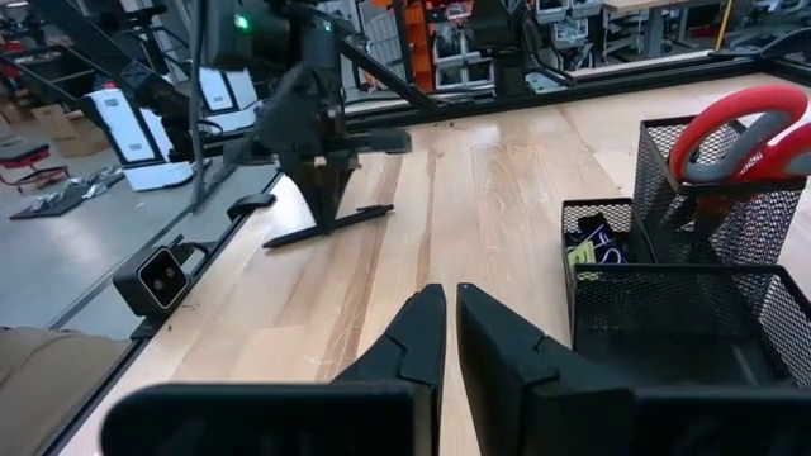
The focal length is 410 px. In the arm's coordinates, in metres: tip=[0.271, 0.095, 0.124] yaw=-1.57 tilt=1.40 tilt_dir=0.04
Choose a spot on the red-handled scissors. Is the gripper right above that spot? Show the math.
Red-handled scissors: at (776, 100)
Spot straight below the gripper: below the image
Error right in the image ~ 0.134 m
Error up in the image ~ 0.073 m
Image right, in the arm's axes = (cos(yaw), sin(yaw)) = (cos(-1.57), sin(-1.57)) = (0.001, -1.000)
Image up, in the arm's axes = (-sin(yaw), cos(yaw)) = (1.000, 0.001)
Move = error right * image right + error up * image up = 0.134 * (0.001, -1.000) + 0.073 * (1.000, 0.001) = (0.073, -0.134) m
New position = tip + move = (0.271, 0.095) + (0.073, -0.134) = (0.344, -0.039) m
Length of the move = sqrt(0.073**2 + (-0.134)**2) = 0.153 m
Lined up (within 0.02 m)? 0.153 >= 0.02, so no
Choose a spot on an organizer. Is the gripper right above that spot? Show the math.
Organizer: at (739, 236)
Spot straight below the gripper: below the image
Error right in the image ~ 0.153 m
Error up in the image ~ 0.098 m
Image right, in the arm's axes = (cos(yaw), sin(yaw)) = (cos(-1.57), sin(-1.57)) = (0.001, -1.000)
Image up, in the arm's axes = (-sin(yaw), cos(yaw)) = (1.000, 0.001)
Move = error right * image right + error up * image up = 0.153 * (0.001, -1.000) + 0.098 * (1.000, 0.001) = (0.098, -0.153) m
New position = tip + move = (0.271, 0.095) + (0.098, -0.153) = (0.369, -0.058) m
Length of the move = sqrt(0.098**2 + (-0.153)**2) = 0.182 m
Lined up (within 0.02 m)? 0.182 >= 0.02, so no
